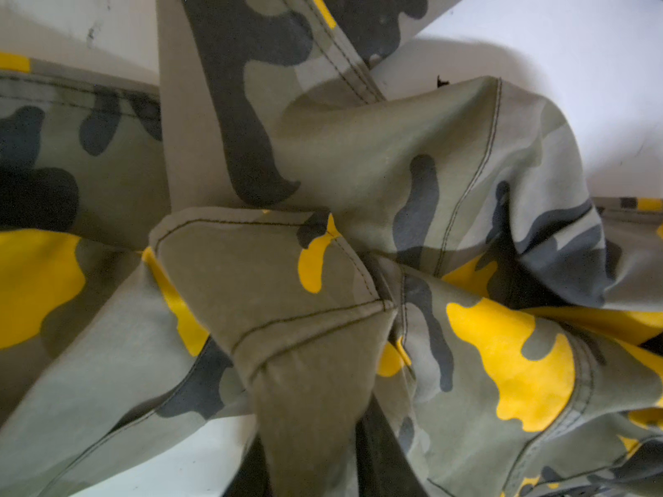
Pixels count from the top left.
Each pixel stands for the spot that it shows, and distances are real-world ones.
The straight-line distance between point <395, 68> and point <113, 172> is 13.9 cm.
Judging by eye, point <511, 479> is 16.9 cm from the camera.
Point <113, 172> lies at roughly 12.4 cm from the camera.
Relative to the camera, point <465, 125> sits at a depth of 13.3 cm.
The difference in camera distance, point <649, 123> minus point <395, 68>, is 6.5 cm.
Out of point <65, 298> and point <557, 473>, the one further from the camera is point <557, 473>.
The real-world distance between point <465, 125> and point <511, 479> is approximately 19.4 cm.
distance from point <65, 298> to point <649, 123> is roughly 37.2 cm
